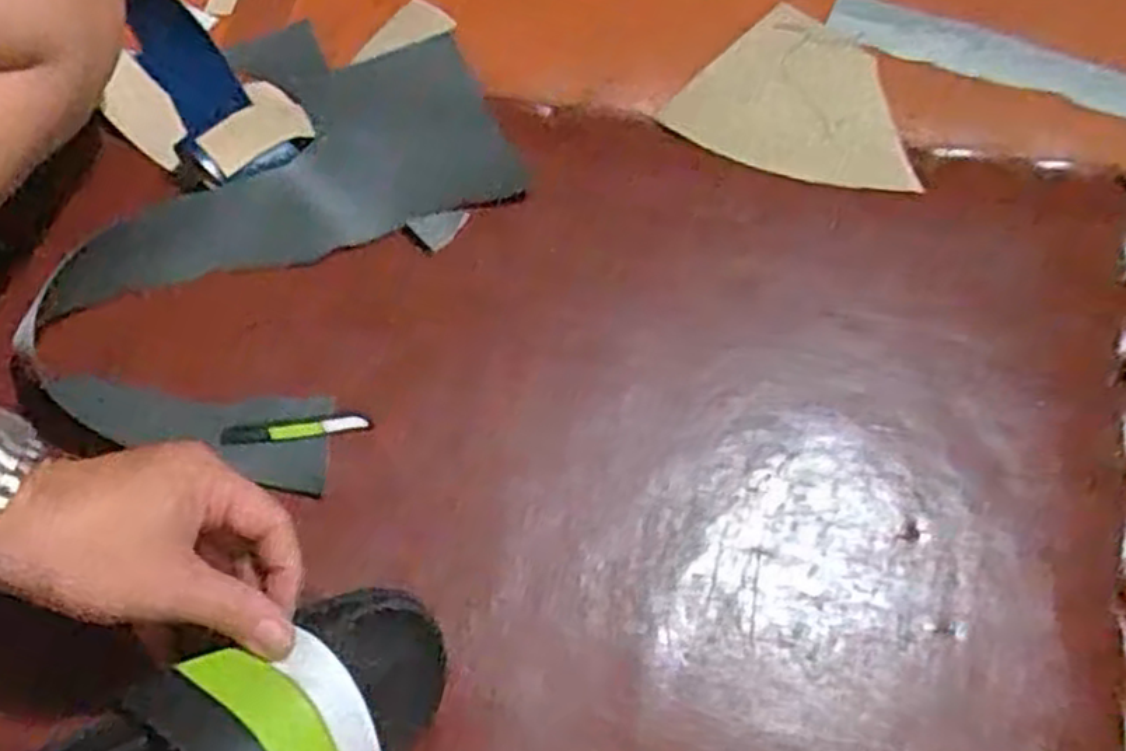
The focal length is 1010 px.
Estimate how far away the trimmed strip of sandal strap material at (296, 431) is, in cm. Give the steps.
Edges: (221, 439), (370, 421)
Physical span ~ 7.9 cm
Apparent span = sqrt((370 - 221)**2 + (439 - 421)**2) = 150 px
Distance from the camera = focal length * physical span / apparent span = 1010 * 7.9 / 150 = 53.2 cm
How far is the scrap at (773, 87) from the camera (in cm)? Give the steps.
Edges: (693, 75), (922, 189)
Physical span ~ 14.9 cm
Apparent span = sqrt((922 - 693)**2 + (189 - 75)**2) = 256 px
Distance from the camera = focal length * physical span / apparent span = 1010 * 14.9 / 256 = 58.8 cm
